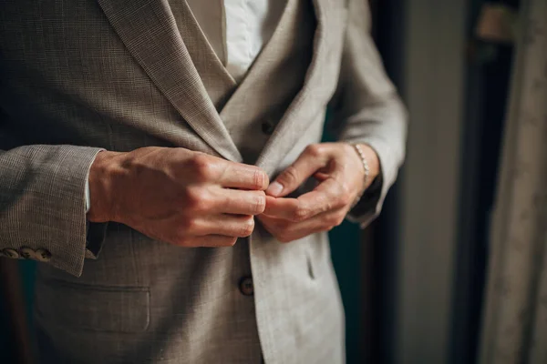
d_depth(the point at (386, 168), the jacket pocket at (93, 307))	8.4cm
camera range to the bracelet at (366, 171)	58.5cm
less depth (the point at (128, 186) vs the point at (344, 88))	the point at (128, 186)
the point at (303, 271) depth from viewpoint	59.2cm
